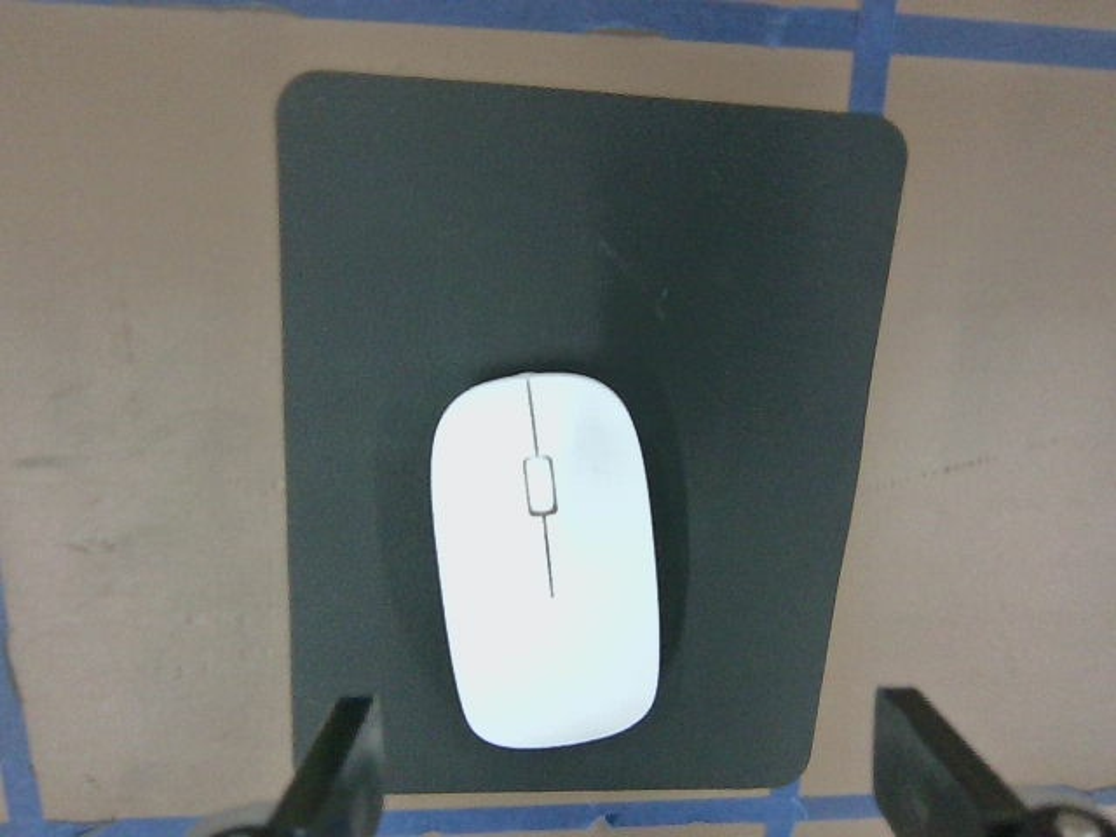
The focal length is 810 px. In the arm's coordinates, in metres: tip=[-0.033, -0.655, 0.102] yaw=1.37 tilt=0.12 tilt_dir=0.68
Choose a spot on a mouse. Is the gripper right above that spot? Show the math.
Mouse: pixel (541, 504)
Going straight down, the gripper lands at: (579, 573)
Offset right in the picture ≈ -0.010 m
Offset up in the picture ≈ 0.020 m
Picture right, in the arm's axes = (cos(yaw), sin(yaw)) = (cos(1.37), sin(1.37)) = (0.199, 0.980)
Picture up, in the arm's axes = (-sin(yaw), cos(yaw)) = (-0.980, 0.199)
Move = offset right × picture right + offset up × picture up = -0.010 × (0.199, 0.980) + 0.020 × (-0.980, 0.199) = (-0.022, -0.006) m
Goal = tip + move = (-0.033, -0.655) + (-0.022, -0.006) = (-0.055, -0.661) m
Length of the move = √((-0.022)² + (-0.006)²) = 0.023 m
Lined up (within 0.02 m)? 0.023 ≥ 0.02, so no
